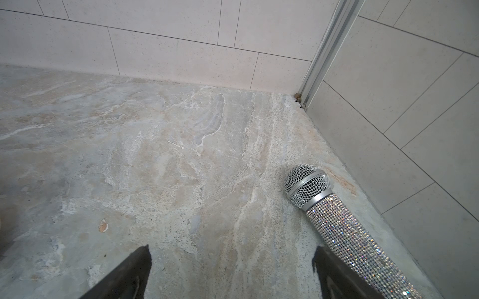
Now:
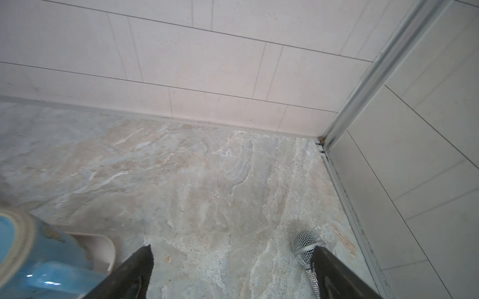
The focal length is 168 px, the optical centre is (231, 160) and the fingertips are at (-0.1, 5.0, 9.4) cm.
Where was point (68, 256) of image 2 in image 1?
out of view
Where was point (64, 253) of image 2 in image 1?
out of view
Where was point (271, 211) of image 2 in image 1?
[253, 159]
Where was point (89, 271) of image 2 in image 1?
out of view
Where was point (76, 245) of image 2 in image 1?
out of view
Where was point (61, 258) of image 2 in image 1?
out of view
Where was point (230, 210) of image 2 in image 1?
[200, 161]
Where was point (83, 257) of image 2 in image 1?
out of view
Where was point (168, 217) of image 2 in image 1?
[106, 174]
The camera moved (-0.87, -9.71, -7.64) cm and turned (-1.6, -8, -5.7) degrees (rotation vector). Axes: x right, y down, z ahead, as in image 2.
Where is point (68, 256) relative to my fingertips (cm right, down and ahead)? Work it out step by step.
Match in image 1: out of view, so can't triangulate
Depth by eye ≈ 19.2 cm
Right of the camera ≈ -18.7 cm
Down from the camera ≈ 10.1 cm
Offset = (right, down, depth) − fingertips = (-18.7, 10.1, 19.2) − (-0.1, 5.0, 9.4) = (-18.6, 5.1, 9.8) cm
Would closing now pinch that exact spot? no
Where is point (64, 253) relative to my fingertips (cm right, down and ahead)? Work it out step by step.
Match in image 1: out of view, so can't triangulate
Depth by eye ≈ 18.7 cm
Right of the camera ≈ -18.6 cm
Down from the camera ≈ 9.6 cm
Offset = (right, down, depth) − fingertips = (-18.6, 9.6, 18.7) − (-0.1, 5.0, 9.4) = (-18.5, 4.6, 9.3) cm
Would closing now pinch that exact spot? no
